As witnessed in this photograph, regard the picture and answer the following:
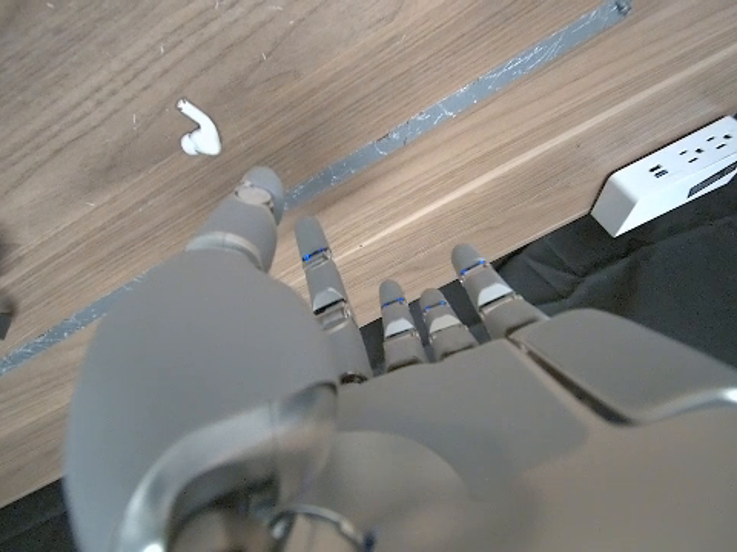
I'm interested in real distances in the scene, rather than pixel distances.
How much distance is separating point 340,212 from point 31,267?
0.771 ft

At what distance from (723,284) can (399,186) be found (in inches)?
16.96

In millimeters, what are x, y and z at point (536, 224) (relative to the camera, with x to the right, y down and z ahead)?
(219, -62, 479)

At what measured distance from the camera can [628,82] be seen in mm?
340

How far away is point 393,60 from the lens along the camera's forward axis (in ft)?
0.743

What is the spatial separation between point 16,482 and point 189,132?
1.932 feet

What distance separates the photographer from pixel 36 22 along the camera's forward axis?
0.460 feet

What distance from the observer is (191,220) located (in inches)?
9.76

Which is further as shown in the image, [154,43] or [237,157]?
[237,157]

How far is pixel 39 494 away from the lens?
484mm

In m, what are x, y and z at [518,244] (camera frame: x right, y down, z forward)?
(0.207, -0.040, 0.505)

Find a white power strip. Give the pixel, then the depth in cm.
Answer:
(671, 169), 43.5 cm

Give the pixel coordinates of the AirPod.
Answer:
(201,134)

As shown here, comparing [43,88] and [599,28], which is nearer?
[43,88]

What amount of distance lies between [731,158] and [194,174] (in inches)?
22.59

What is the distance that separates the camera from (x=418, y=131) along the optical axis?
27.8 centimetres

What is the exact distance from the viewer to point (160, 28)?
0.531 ft

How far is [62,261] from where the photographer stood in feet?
0.742

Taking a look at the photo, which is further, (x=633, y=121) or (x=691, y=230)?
(x=691, y=230)
